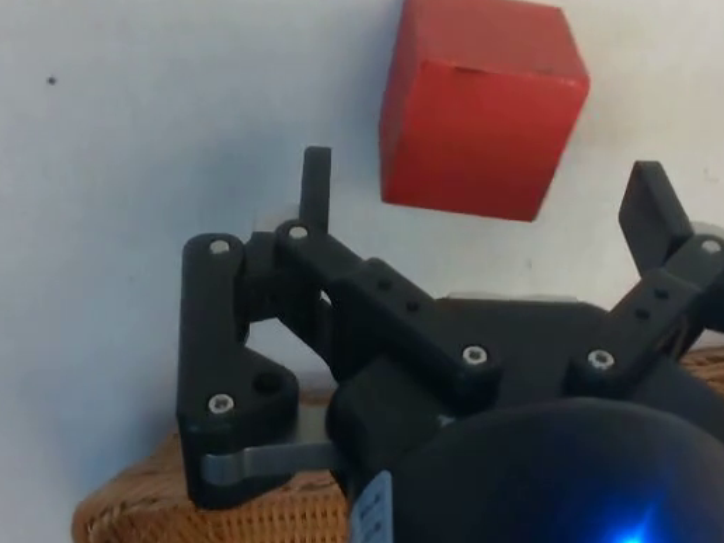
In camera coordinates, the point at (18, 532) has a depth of 46.1 cm.
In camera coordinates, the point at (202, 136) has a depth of 29.6 cm.
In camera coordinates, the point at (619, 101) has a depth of 28.8 cm.
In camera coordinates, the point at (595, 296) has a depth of 34.7 cm.
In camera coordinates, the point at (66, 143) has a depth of 29.8 cm.
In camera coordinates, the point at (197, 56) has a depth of 27.7 cm.
